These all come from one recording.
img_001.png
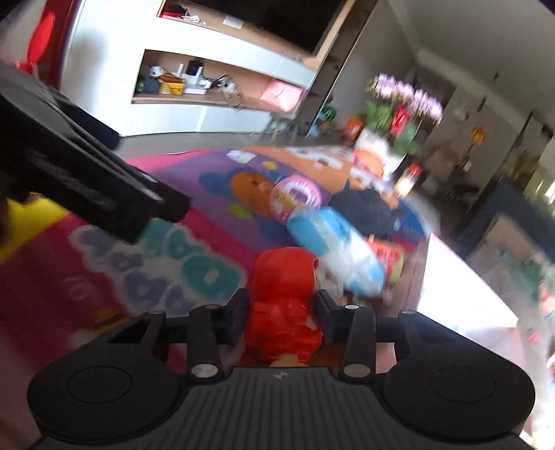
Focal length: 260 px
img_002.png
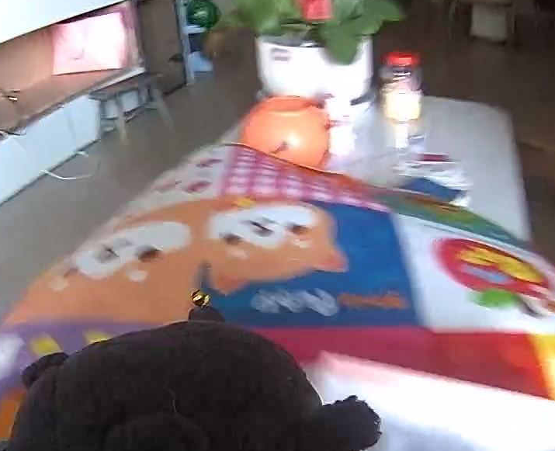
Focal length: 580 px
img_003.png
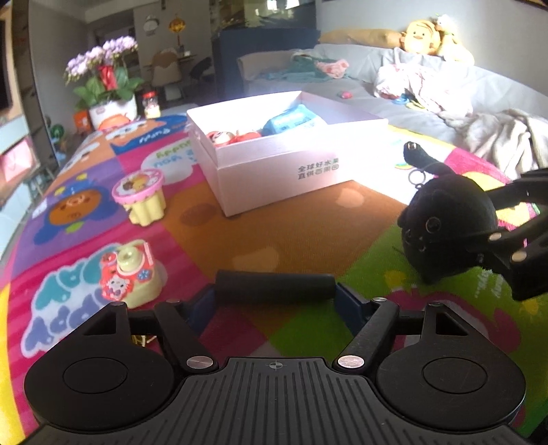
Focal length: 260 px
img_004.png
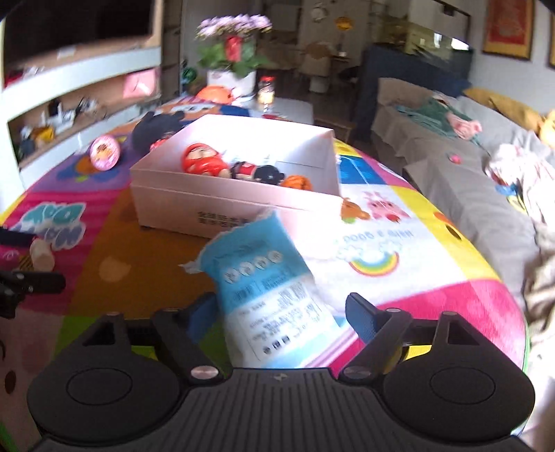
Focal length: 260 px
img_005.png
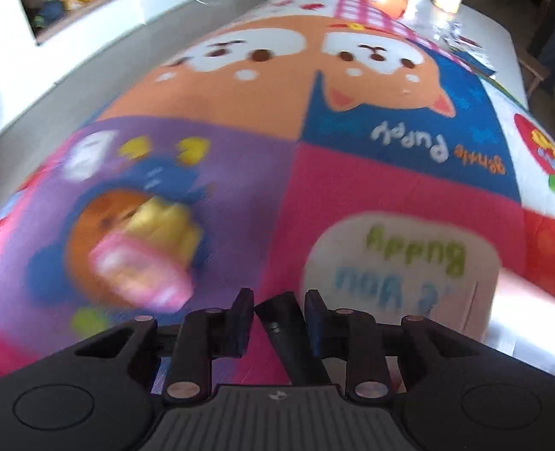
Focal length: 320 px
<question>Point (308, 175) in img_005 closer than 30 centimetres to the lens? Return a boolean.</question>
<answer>true</answer>
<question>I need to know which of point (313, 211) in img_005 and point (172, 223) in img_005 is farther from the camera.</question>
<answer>point (313, 211) in img_005</answer>
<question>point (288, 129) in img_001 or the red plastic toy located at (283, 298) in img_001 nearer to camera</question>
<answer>the red plastic toy located at (283, 298) in img_001</answer>
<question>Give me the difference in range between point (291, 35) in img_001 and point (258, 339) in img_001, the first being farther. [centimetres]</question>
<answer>158 centimetres</answer>
